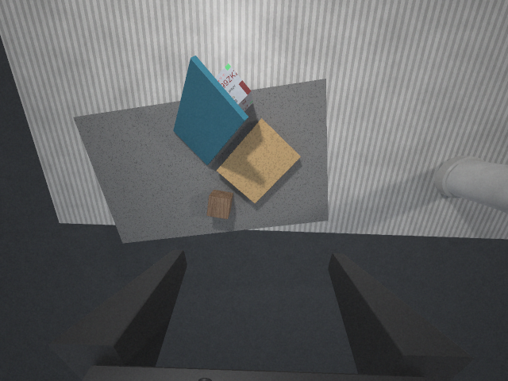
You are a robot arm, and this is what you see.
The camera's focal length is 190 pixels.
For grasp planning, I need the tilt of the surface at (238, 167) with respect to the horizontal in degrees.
0
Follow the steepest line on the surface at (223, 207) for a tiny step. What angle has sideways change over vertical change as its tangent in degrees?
90
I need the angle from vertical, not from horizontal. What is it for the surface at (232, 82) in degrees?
90
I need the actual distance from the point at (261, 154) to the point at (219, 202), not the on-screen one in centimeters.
13
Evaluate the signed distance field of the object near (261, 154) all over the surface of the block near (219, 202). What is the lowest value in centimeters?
2
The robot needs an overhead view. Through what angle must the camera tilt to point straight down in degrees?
17
